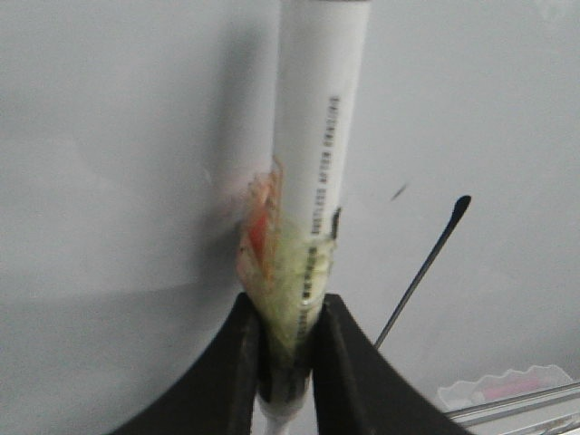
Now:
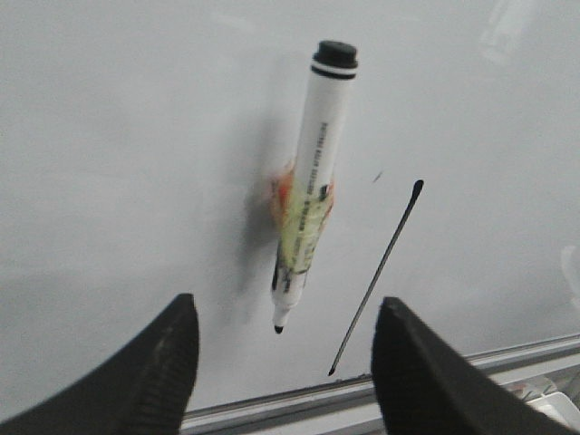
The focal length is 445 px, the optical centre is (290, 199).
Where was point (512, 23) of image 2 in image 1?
out of view
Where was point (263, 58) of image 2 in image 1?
out of view
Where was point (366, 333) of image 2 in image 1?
hidden
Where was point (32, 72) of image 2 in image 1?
out of view
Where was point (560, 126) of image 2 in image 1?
out of view
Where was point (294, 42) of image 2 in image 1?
out of view
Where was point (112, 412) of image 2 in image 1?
on the gripper
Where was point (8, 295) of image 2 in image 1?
out of view
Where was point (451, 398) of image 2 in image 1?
on the gripper
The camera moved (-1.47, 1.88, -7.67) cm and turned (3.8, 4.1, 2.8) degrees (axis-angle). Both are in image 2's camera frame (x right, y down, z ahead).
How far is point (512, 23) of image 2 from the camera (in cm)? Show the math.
Match in image 1: out of view, so can't triangulate
Estimated depth ≈ 19.3 cm
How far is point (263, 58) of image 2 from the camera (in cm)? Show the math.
Match in image 1: out of view, so can't triangulate
Estimated depth ≈ 15.7 cm
